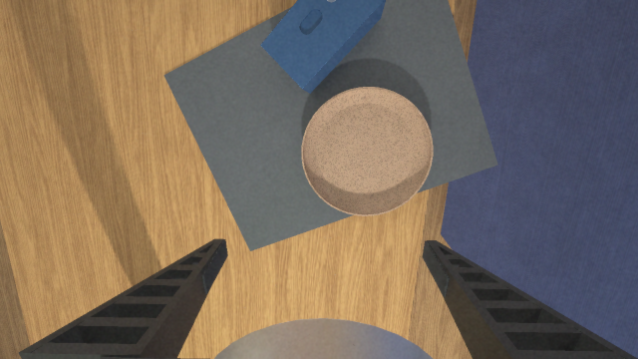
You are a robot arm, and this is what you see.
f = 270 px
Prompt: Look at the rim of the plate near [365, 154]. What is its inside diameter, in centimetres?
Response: 18.0cm.

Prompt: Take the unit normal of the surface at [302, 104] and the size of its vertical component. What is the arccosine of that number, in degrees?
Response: 0 deg.

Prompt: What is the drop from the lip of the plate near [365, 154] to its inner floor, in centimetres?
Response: 1.8cm.

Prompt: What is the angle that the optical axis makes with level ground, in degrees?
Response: 75 deg.

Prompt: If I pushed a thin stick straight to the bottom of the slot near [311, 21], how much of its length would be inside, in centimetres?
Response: 0.4cm.

